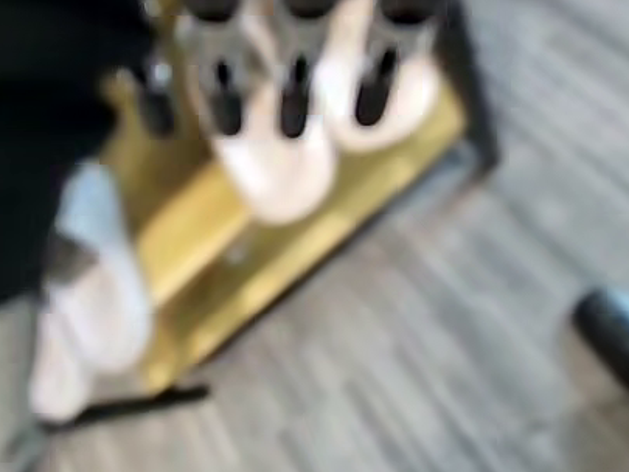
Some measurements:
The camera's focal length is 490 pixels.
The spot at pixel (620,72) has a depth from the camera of 61 centimeters.
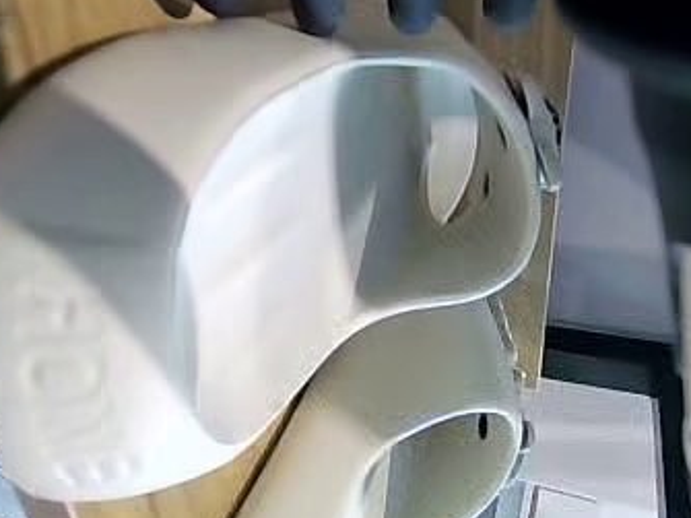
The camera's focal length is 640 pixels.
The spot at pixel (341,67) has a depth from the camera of 14 centimeters.
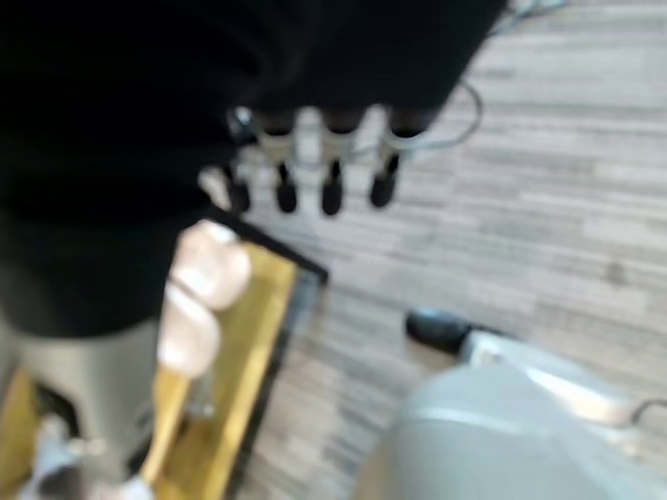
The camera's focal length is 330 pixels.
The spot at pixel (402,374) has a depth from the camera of 61 centimeters.
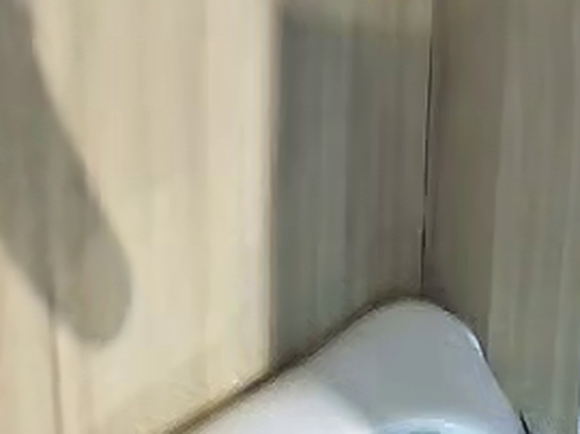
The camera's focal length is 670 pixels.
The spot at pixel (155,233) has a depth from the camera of 17 centimeters.
